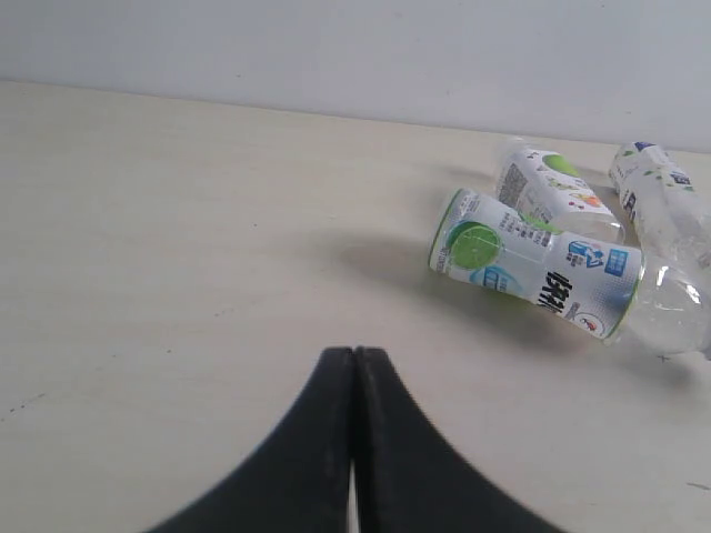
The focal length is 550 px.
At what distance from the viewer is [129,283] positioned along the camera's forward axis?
0.38 meters

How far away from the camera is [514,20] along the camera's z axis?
2.057ft

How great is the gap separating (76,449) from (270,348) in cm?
11.9

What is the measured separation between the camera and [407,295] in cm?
41.7

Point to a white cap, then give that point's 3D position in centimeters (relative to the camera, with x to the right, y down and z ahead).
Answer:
(539, 265), at (13.0, 1.7, 38.5)

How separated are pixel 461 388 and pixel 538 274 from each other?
10.0cm

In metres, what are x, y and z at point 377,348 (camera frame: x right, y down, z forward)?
(0.016, 0.071, 0.364)

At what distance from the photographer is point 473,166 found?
2.039 feet

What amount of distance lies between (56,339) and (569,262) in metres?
0.34

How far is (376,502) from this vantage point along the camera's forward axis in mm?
67

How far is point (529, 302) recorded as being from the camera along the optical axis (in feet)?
1.42

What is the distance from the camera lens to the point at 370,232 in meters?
0.48

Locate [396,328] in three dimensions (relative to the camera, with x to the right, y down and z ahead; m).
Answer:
(0.030, 0.061, 0.386)

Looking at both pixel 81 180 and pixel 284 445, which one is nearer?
pixel 284 445

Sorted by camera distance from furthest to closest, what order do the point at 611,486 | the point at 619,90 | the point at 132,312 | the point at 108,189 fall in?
1. the point at 619,90
2. the point at 108,189
3. the point at 132,312
4. the point at 611,486

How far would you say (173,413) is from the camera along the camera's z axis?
305 millimetres

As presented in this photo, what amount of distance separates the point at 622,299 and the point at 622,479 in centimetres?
11.4

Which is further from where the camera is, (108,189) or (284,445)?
(108,189)
